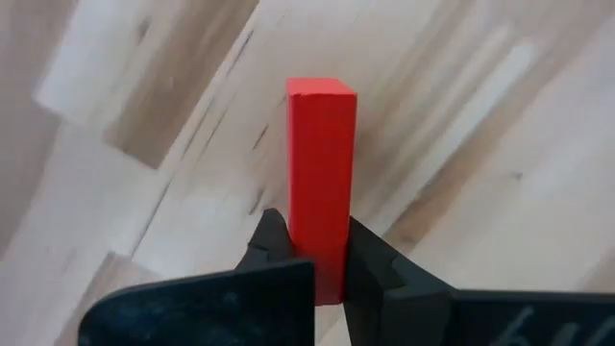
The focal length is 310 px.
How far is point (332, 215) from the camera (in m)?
0.078
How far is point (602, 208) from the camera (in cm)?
13.6
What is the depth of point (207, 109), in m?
0.108
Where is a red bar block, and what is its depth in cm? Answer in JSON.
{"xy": [321, 99], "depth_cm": 6.6}
